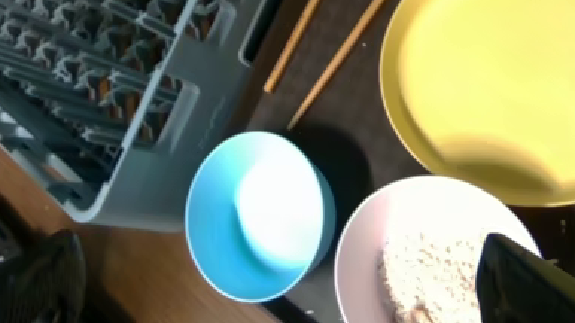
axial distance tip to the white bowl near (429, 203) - 7 in
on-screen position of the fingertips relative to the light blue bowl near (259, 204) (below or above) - below
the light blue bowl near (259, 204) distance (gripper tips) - 12 in
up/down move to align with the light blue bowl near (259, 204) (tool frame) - 7 in down
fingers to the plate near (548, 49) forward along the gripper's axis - 9 in
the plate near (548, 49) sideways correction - 7 in right
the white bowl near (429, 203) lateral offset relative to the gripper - 4 in right
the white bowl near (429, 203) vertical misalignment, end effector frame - 4 in down
